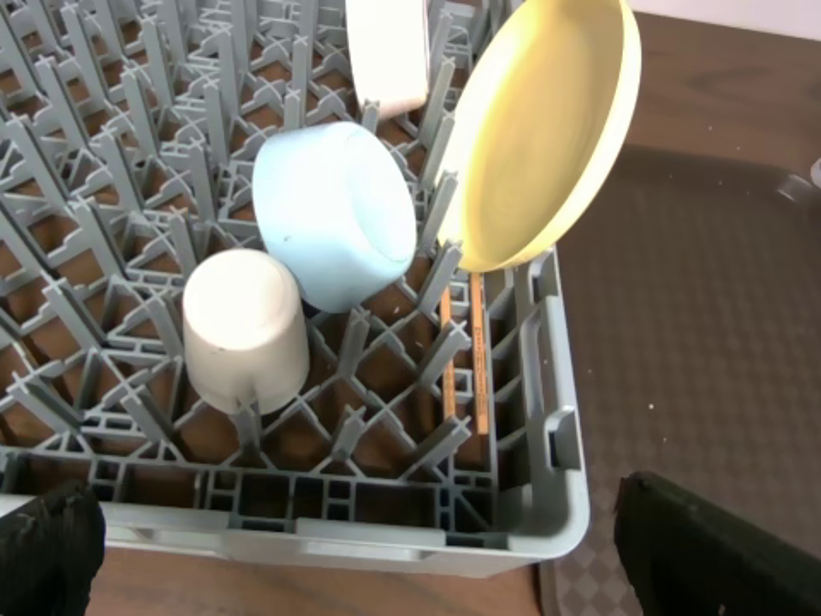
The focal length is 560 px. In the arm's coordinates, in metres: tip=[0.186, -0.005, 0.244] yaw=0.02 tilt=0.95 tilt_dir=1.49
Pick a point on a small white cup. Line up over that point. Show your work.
Small white cup: pixel (248, 358)
Spot straight below the gripper: (288, 573)
Error right in the picture: about -0.028 m
Error up in the picture: about 0.092 m
Picture right, in the arm's axes = (cos(yaw), sin(yaw)) = (cos(0.02), sin(0.02)) = (1.000, 0.020)
Picture up, in the arm's axes = (-sin(yaw), cos(yaw)) = (-0.020, 1.000)
Move = error right * picture right + error up * picture up = -0.028 * (1.000, 0.020) + 0.092 * (-0.020, 1.000) = (-0.030, 0.091) m
New position = tip + move = (0.186, -0.005) + (-0.030, 0.091) = (0.156, 0.086) m
Distance to move = sqrt((-0.030)^2 + 0.091^2) = 0.096 m
Lined up before the move (within 0.02 m)? 0.096 >= 0.02, so no
